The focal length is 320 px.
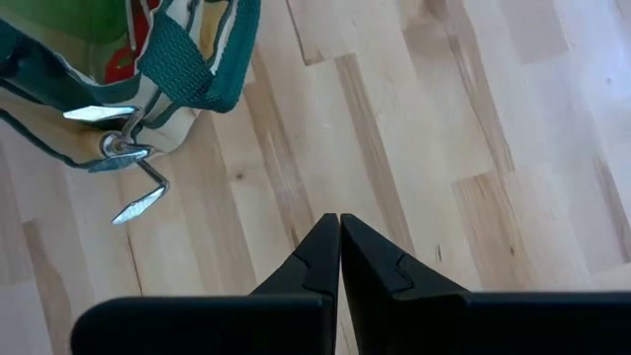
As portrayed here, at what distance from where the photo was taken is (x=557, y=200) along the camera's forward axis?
0.878 feet

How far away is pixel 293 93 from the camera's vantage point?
0.893ft

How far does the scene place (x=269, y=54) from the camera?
27.4cm

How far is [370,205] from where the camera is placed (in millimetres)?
268

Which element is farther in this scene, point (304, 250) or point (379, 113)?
point (379, 113)

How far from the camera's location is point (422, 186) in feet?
0.88

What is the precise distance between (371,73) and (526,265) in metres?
0.21

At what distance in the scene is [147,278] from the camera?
10.49 inches

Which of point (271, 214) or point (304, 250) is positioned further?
point (271, 214)

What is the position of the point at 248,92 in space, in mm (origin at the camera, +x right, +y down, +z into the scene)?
(-55, -72, 273)

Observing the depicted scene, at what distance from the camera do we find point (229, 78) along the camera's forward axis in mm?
142

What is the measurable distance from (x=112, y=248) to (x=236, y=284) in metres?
0.11

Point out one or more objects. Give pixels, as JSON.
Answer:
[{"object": "rake fork", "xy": [143, 204]}]

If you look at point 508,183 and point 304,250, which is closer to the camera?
point 304,250

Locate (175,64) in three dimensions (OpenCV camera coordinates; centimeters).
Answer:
(-5.6, -4.5, 12.8)

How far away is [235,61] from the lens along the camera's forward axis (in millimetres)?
149

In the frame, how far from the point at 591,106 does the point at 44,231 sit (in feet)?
1.56

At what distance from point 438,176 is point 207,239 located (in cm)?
20.0
